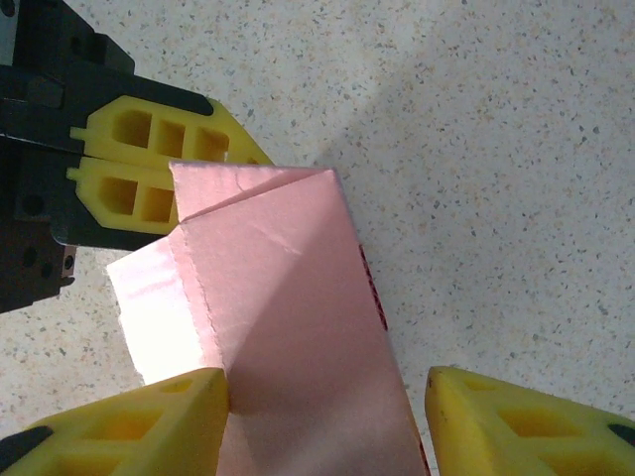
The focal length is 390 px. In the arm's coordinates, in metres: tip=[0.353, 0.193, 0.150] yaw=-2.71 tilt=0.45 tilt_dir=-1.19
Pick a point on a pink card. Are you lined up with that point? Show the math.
Pink card: at (256, 290)
Spot straight below the gripper: (324, 386)
Offset right in the image ≈ -0.016 m
Offset up in the image ≈ 0.024 m
Image right, in the arm's axes = (cos(yaw), sin(yaw)) = (cos(-2.71), sin(-2.71)) = (-0.908, -0.418)
Image up, in the arm's axes = (-sin(yaw), cos(yaw)) = (0.418, -0.908)
Move = offset right × image right + offset up × image up = -0.016 × (-0.908, -0.418) + 0.024 × (0.418, -0.908) = (0.025, -0.015) m
New position = tip + move = (0.353, 0.193) + (0.025, -0.015) = (0.378, 0.178) m
Length of the move = √(0.025² + (-0.015)²) = 0.029 m
Lined up (within 0.02 m)? 0.029 ≥ 0.02, so no
